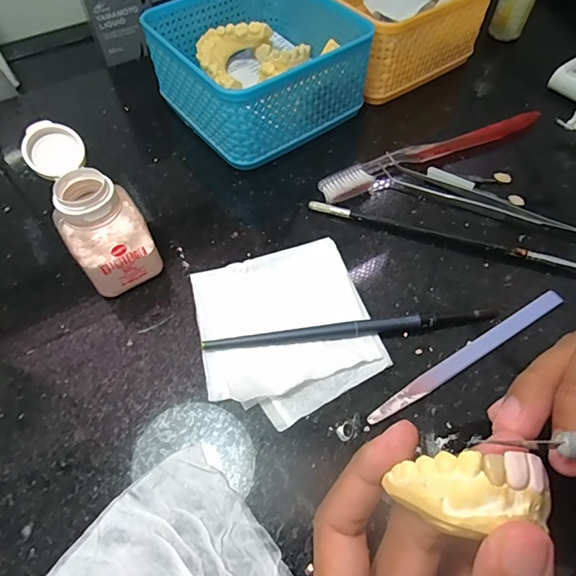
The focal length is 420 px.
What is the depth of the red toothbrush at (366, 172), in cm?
31.3
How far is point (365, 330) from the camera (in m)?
0.232
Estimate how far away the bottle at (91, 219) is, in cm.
24.0
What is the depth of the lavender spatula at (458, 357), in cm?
23.2
